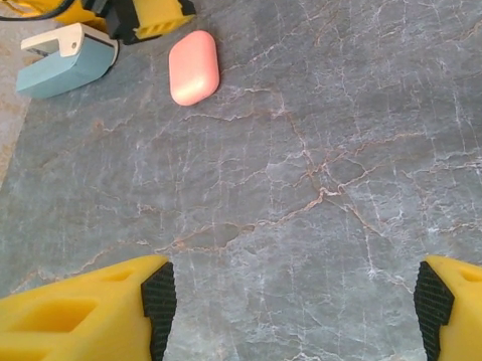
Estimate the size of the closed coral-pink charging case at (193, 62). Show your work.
Actual size ≈ 6.0 cm
Edge pixels: (191, 32), (196, 103)
Apparent size = √((196 − 191)² + (103 − 32)²) = 71 px
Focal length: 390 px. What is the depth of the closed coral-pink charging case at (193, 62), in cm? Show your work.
Distance from the camera = focal length × actual size ÷ apparent size = 390 × 6.0 ÷ 71 = 33.0 cm
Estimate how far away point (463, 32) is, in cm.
21.8
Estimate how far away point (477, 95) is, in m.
0.204
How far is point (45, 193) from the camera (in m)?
0.416
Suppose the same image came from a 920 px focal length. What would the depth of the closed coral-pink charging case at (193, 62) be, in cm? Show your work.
Distance from the camera = focal length × actual size ÷ apparent size = 920 × 6.0 ÷ 71 = 77.7 cm
